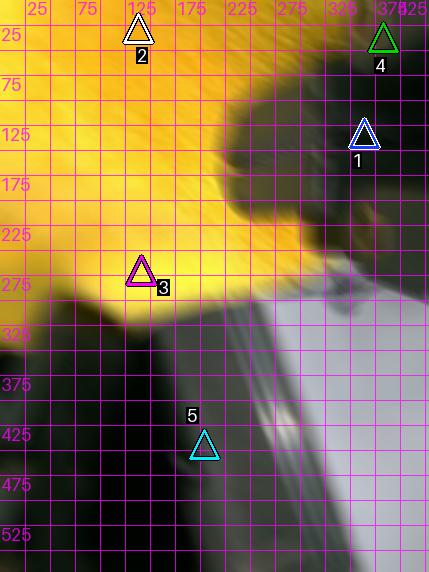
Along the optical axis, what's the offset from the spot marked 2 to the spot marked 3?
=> approx. 5.2 cm
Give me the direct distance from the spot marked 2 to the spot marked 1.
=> approx. 5.3 cm
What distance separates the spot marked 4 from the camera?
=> approx. 6.4 cm
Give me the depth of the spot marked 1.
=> approx. 8.0 cm
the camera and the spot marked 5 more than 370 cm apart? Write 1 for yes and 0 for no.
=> 0
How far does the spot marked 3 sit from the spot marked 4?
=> approx. 10.6 cm
